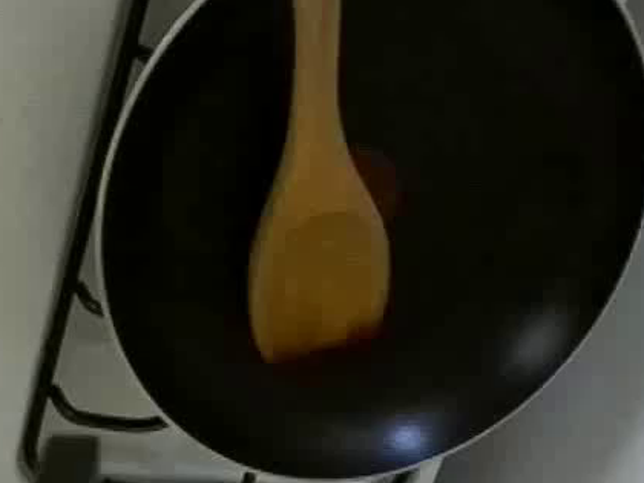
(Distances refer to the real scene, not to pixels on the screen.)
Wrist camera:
Question: Quick check: how far is the point at (408, 400) from the point at (186, 480)?
Answer: 13.0 centimeters

Question: How far away from the viewer does the point at (469, 43) sit?
Answer: 52.3 centimeters

Question: Judging from the image, how far is the point at (0, 404) from the point at (417, 236)?
Answer: 22.3 centimeters

Question: How far into the scene is the point at (186, 480), counting from the camera?
Answer: 60.3 centimeters

Question: In this image, is the point at (0, 404) over 100 centimeters away from the camera?
Answer: no

Question: Could you tell me how far apart the point at (546, 262) and the point at (482, 233) really are?
Answer: 4.0 centimeters

